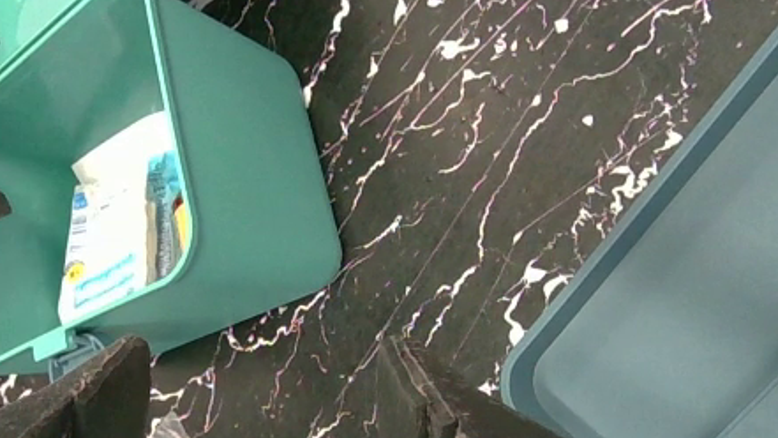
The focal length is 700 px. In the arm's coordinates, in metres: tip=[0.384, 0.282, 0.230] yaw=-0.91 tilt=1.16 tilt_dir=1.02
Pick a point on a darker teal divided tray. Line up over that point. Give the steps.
Darker teal divided tray: pixel (699, 343)
Spot straight below the gripper: (556, 362)
Gap right in the image ≈ 0.058 m
Gap up in the image ≈ 0.007 m
Image right, in the arm's axes = (cos(yaw), sin(yaw)) = (cos(-0.91), sin(-0.91)) = (0.614, -0.790)
Image up, in the arm's axes = (-sin(yaw), cos(yaw)) = (0.790, 0.614)
Move = gap right × image right + gap up × image up = 0.058 × (0.614, -0.790) + 0.007 × (0.790, 0.614) = (0.041, -0.042) m
Goal = tip + move = (0.384, 0.282) + (0.041, -0.042) = (0.425, 0.240) m
Distance to move = √(0.041² + (-0.042)²) = 0.059 m
Lined up before the move (within 0.02 m)? 0.059 ≥ 0.02, so no
